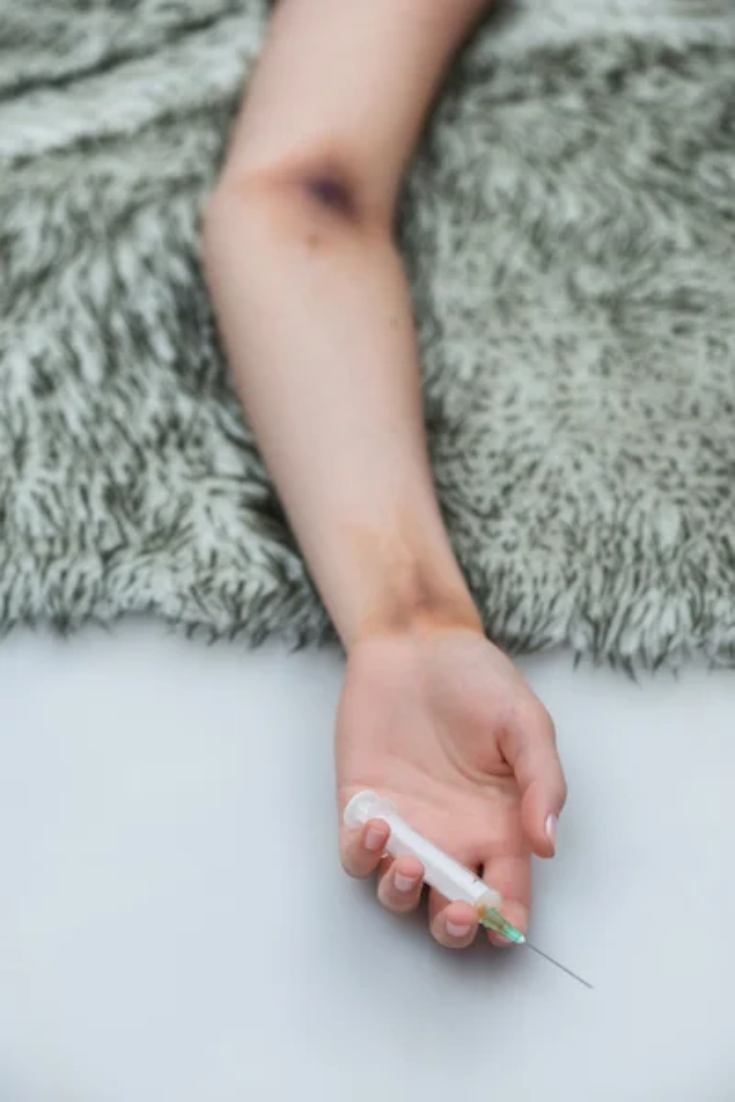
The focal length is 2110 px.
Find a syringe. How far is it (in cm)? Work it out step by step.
Position in the image: (441, 869)
Endpoints: (353, 796), (590, 987)
Apparent size = √((590 - 353)² + (987 - 796)²) = 304 px
Physical size ≈ 11.5 cm
Distance = focal length × physical size / apparent size = 2110 × 11.5 / 304 = 79.8 cm
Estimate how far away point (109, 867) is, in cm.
83.0
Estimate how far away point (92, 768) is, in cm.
85.9
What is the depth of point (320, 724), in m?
0.879
